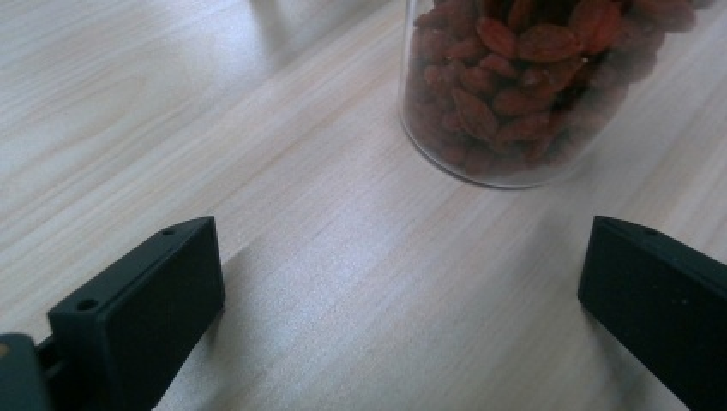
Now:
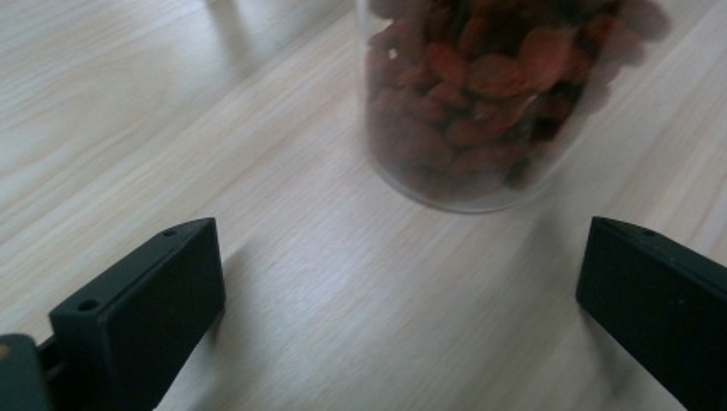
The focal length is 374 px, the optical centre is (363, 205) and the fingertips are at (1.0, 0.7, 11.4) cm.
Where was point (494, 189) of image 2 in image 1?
[534, 163]
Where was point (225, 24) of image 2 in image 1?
[267, 14]
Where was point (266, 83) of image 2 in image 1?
[308, 67]
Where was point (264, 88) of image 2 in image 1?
[307, 72]
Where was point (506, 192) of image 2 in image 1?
[545, 167]
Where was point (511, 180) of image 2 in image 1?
[551, 154]
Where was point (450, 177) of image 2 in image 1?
[491, 151]
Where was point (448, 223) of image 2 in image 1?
[486, 199]
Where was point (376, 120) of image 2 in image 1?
[419, 97]
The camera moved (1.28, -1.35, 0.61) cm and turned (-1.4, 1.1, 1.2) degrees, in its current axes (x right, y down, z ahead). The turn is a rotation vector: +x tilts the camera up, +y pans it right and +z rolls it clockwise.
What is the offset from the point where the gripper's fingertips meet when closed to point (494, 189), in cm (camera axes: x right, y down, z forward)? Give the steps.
Match in image 1: (534, 163)
Lens distortion: small
Without the rotation = (534, 163) rotated by (1.4, -1.1, -1.2) degrees = (525, 151)
Disparity in y = 151 - 189 = -38 px
Pixels from centre = 151 - 205 = -54 px
Depth = (focal length · move down - pixels from centre · move ahead) / disparity = (374 · (-1.35) - (-54) · 0.61) / (-38) = (-504.9 - (-32.94)) / (-38) = -471.96 / (-38) = 12.4 cm
Right of the camera = (x - centre x) · depth / focal length = (494 - 363) · 12.4 / 374 = 4.3 cm
Down from the camera = (y - centre y) · depth / focal length = (189 - 205) · 12.4 / 374 = -0.5 cm
From the fingertips = (right, down, depth) - fingertips = (4.3, -0.5, 12.4) - (1.0, 0.7, 11.4) = (3.3, -1.2, 1.0) cm
Between the fingers? maybe
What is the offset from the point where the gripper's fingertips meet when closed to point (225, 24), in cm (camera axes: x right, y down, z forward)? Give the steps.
Match in image 1: (267, 14)
Lens distortion: small
Without the rotation = (267, 14) rotated by (1.4, -1.1, -1.2) degrees = (254, 3)
Disparity in x = 254 - 225 = 29 px
Pixels from centre = 254 - 363 = -109 px
Depth = (focal length · move right - pixels from centre · move ahead) / disparity = (374 · 1.28 - (-109) · 0.61) / 29 = (478.72 - (-66.49)) / 29 = 545.21 / 29 = 18.8 cm
Right of the camera = (x - centre x) · depth / focal length = (225 - 363) · 18.8 / 374 = -6.9 cm
Down from the camera = (y - centre y) · depth / focal length = (24 - 205) · 18.8 / 374 = -9.1 cm
From the fingertips = (right, down, depth) - fingertips = (-6.9, -9.1, 18.8) - (1.0, 0.7, 11.4) = (-7.9, -9.8, 7.4) cm
Between the fingers? no
